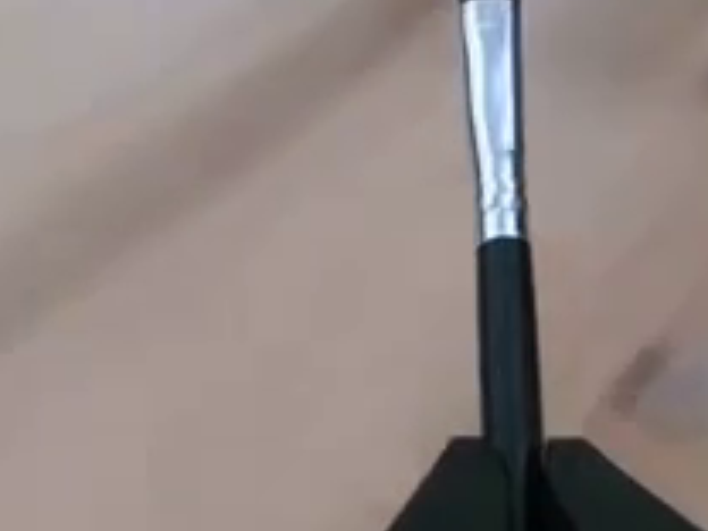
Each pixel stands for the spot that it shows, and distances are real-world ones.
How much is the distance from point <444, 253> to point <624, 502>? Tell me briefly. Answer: I'd say 17.0 centimeters.
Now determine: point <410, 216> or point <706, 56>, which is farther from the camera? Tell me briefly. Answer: Point <706, 56> lies farther out.
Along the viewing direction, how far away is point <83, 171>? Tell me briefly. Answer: Roughly 28.3 centimeters.
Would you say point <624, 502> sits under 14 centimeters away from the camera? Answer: yep
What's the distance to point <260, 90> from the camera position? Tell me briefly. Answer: It's about 30.9 centimeters away.
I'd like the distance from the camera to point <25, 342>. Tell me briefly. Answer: I'd say 23.8 centimeters.
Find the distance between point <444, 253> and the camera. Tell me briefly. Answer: About 25.6 centimeters from the camera.
